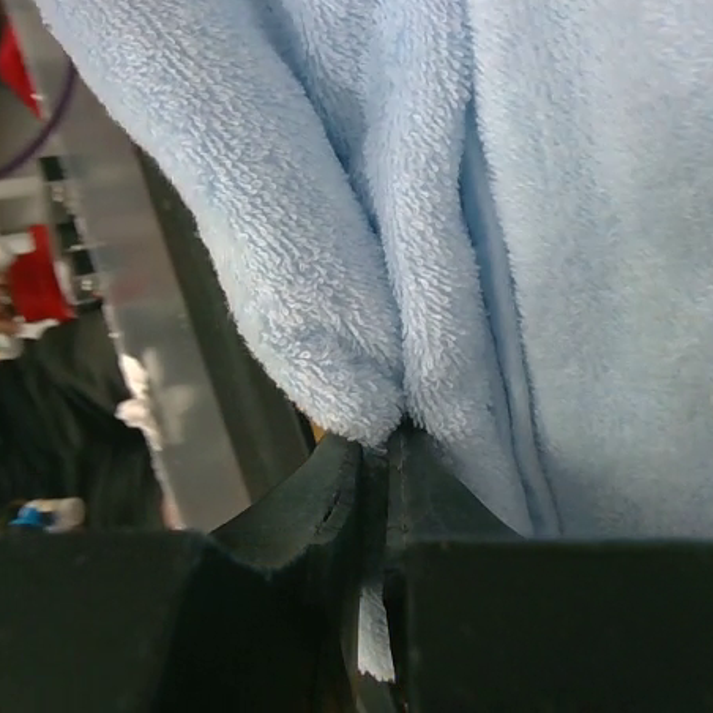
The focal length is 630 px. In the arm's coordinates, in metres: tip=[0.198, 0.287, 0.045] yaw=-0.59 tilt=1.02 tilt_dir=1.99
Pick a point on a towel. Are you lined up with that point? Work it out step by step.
Towel: at (623, 224)
Where the gripper would land if lowered straight down: (434, 400)
Gap right in the image ≈ 0.053 m
Gap up in the image ≈ 0.054 m
Image right, in the arm's axes = (cos(yaw), sin(yaw)) = (cos(-0.59), sin(-0.59)) = (0.831, -0.556)
Image up, in the arm's axes = (-sin(yaw), cos(yaw)) = (0.556, 0.831)
Move = gap right × image right + gap up × image up = 0.053 × (0.831, -0.556) + 0.054 × (0.556, 0.831) = (0.074, 0.015) m
New position = tip + move = (0.198, 0.287) + (0.074, 0.015) = (0.272, 0.302) m
Distance to move = √(0.074² + 0.015²) = 0.076 m
Lined up (within 0.02 m)? 0.076 ≥ 0.02, so no
